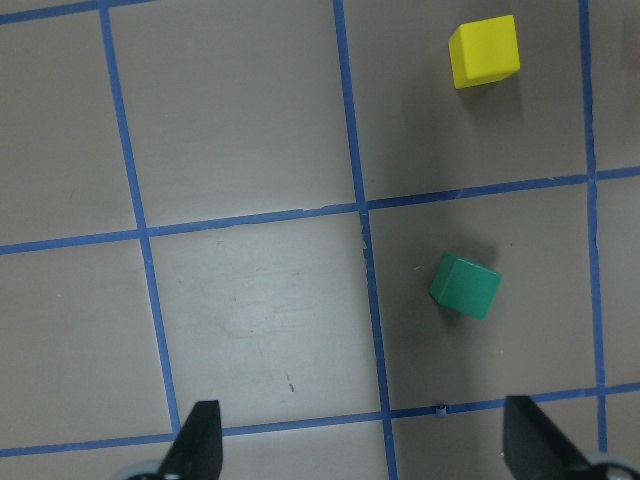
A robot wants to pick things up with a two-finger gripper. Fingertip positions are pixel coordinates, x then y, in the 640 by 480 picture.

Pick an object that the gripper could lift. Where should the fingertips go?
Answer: [[452, 311], [481, 258]]

